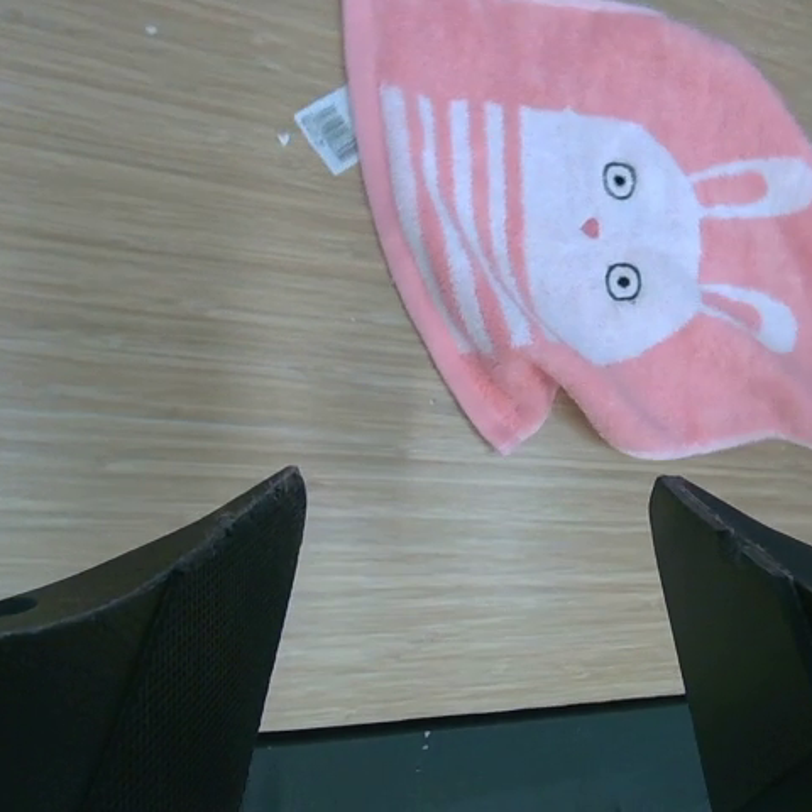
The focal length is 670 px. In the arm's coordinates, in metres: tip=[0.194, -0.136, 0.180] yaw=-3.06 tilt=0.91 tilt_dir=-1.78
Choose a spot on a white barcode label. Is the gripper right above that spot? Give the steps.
White barcode label: pixel (325, 122)
Where the gripper would land: (357, 442)
Offset right in the picture ≈ -0.015 m
Offset up in the picture ≈ 0.144 m
Picture right, in the arm's axes = (cos(yaw), sin(yaw)) = (cos(-3.06), sin(-3.06)) = (-0.997, -0.082)
Picture up, in the arm's axes = (-sin(yaw), cos(yaw)) = (0.082, -0.997)
Move = offset right × picture right + offset up × picture up = -0.015 × (-0.997, -0.082) + 0.144 × (0.082, -0.997) = (0.027, -0.142) m
Target = tip + move = (0.194, -0.136) + (0.027, -0.142) = (0.221, -0.278) m
Distance to move = √(0.027² + (-0.142)²) = 0.145 m
Lined up (within 0.02 m)? 0.145 ≥ 0.02, so no
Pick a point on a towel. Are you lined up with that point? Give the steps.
Towel: pixel (616, 227)
Where the gripper would land: (357, 442)
Offset right in the picture ≈ 0.131 m
Offset up in the picture ≈ 0.110 m
Picture right, in the arm's axes = (cos(yaw), sin(yaw)) = (cos(-3.06), sin(-3.06)) = (-0.997, -0.082)
Picture up, in the arm's axes = (-sin(yaw), cos(yaw)) = (0.082, -0.997)
Move = offset right × picture right + offset up × picture up = 0.131 × (-0.997, -0.082) + 0.110 × (0.082, -0.997) = (-0.122, -0.120) m
Target = tip + move = (0.194, -0.136) + (-0.122, -0.120) = (0.072, -0.256) m
Distance to move = √((-0.122)² + (-0.120)²) = 0.171 m
Lined up (within 0.02 m)? 0.171 ≥ 0.02, so no
